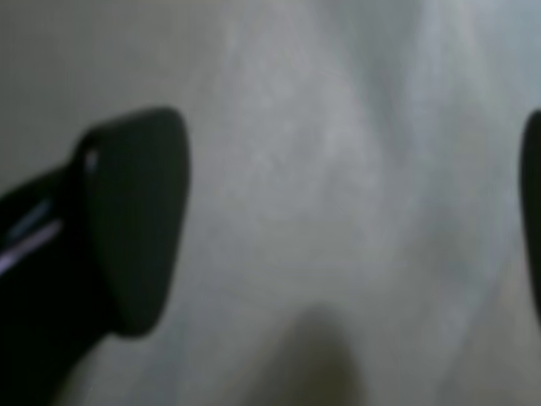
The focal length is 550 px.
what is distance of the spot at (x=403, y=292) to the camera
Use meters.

About 0.164 m

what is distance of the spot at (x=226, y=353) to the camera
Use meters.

About 0.153 m

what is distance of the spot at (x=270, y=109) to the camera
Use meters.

About 0.170 m

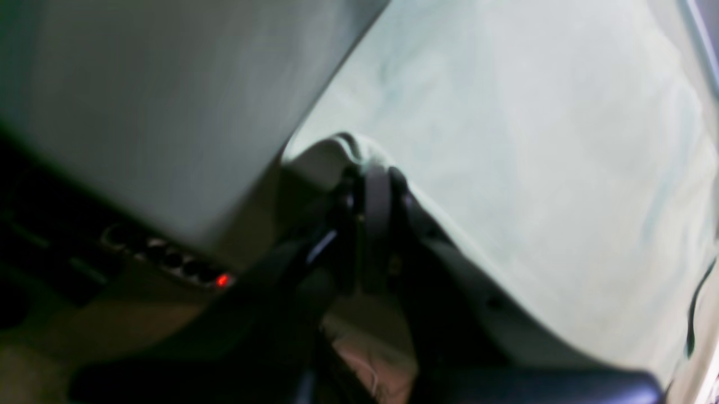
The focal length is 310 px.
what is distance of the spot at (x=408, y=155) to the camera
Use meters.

About 0.217 m

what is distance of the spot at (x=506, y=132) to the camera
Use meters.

About 0.258 m

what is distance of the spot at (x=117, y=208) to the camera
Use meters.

About 0.148 m

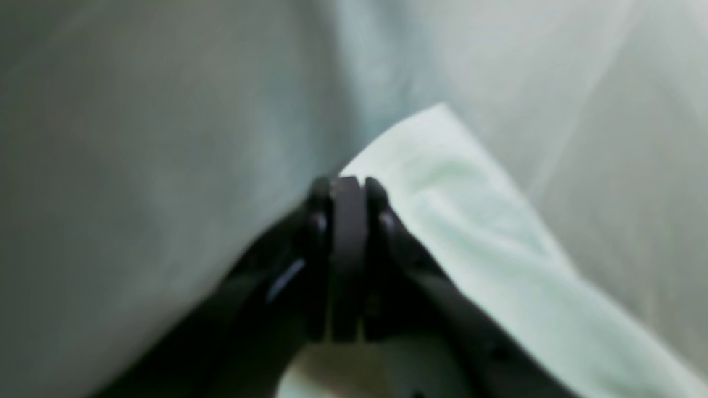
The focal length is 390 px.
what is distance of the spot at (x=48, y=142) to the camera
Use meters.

About 0.166 m

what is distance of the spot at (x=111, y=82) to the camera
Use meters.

About 0.178 m

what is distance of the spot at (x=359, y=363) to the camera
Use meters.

About 0.184 m

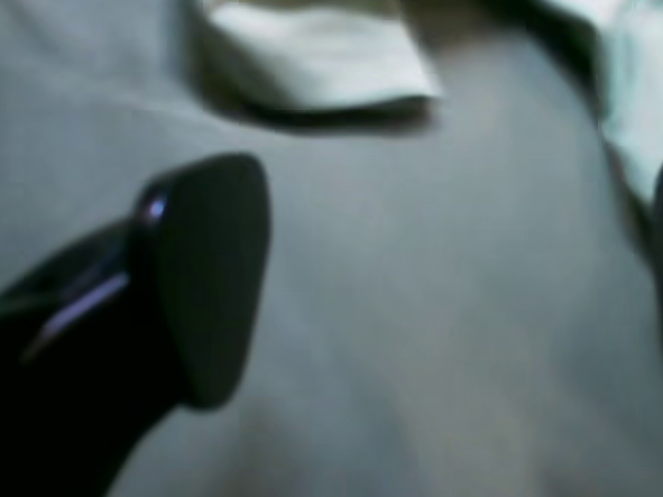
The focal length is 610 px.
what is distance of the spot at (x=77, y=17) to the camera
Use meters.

About 0.191 m

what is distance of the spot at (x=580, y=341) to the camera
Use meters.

About 0.165 m

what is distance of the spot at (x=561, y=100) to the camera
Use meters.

About 0.191 m

